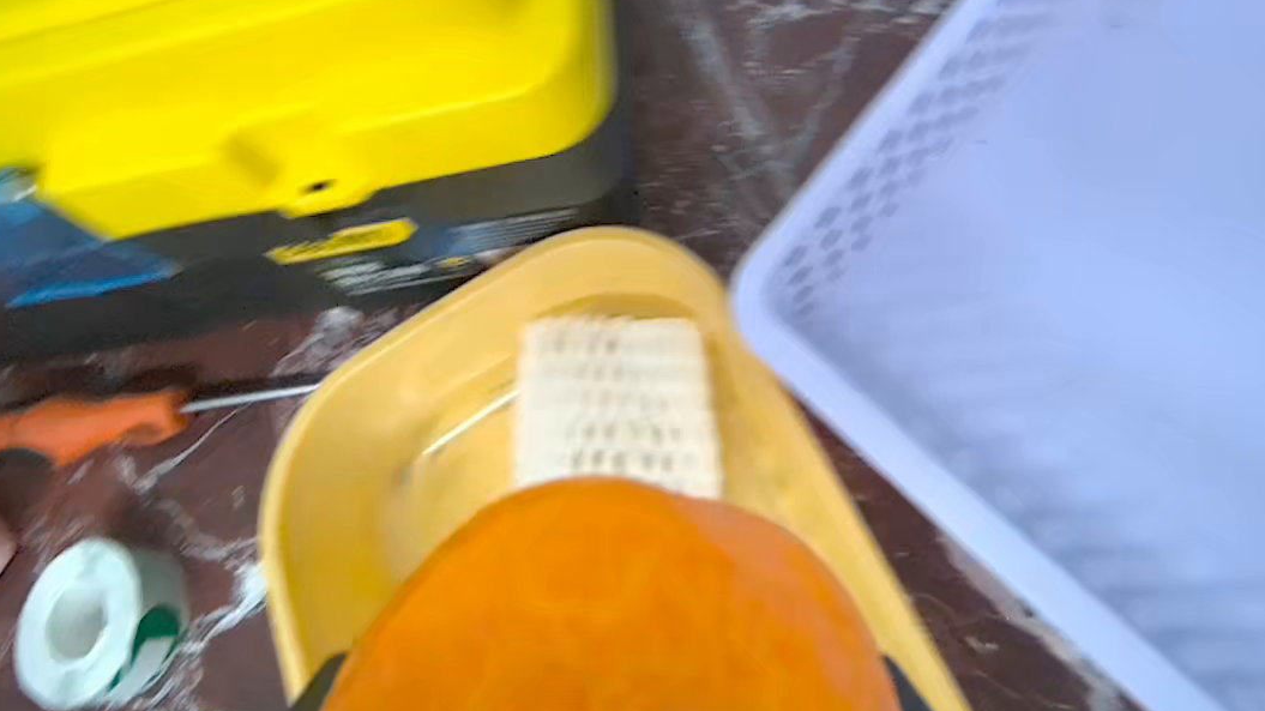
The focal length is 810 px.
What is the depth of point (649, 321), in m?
0.272
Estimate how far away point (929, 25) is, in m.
0.333
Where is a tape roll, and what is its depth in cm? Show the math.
Position in the image: (106, 613)
Opposite edges: (23, 609), (172, 650)
Apparent size = √((172 − 23)² + (650 − 609)²) = 155 px
Physical size ≈ 5.9 cm
Depth = focal length × physical size / apparent size = 810 × 5.9 / 155 = 30.8 cm
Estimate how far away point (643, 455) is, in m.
0.257
